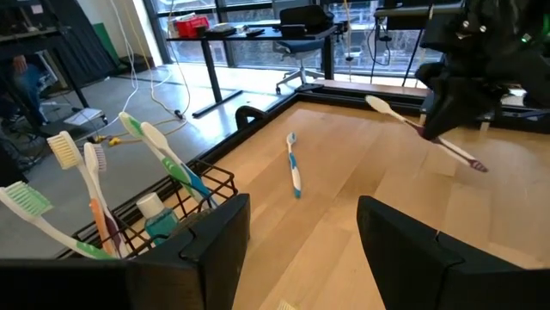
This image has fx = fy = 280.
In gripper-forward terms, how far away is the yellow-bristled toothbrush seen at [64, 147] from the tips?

The yellow-bristled toothbrush seen at [64, 147]: 12.8 cm.

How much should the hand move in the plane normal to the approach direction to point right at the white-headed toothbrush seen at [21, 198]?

Go 19.6 cm left and 4.1 cm down.

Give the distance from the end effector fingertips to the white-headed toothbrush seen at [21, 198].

Around 21.6 cm, I'd say.

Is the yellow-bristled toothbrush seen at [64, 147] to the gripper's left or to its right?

Left, I think.

